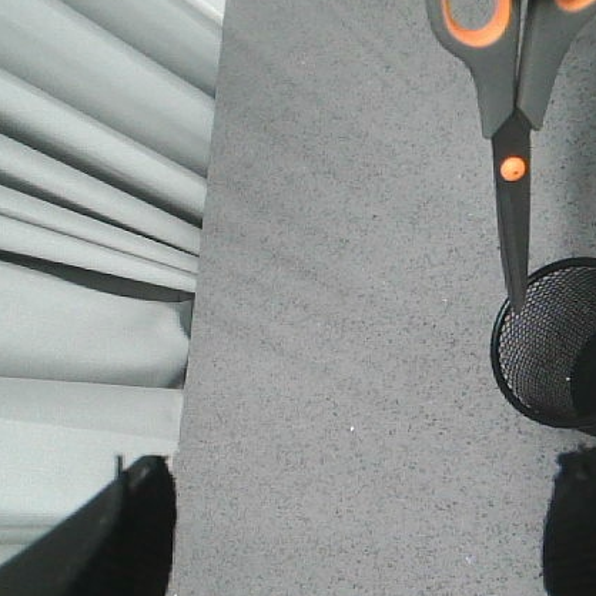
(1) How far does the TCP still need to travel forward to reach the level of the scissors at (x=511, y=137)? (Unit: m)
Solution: Estimated 0.186 metres.
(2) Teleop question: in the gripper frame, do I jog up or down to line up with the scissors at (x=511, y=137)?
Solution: It's up in the gripper's frame.
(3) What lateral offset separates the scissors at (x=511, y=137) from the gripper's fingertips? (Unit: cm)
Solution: Looks like 6.1 centimetres right.
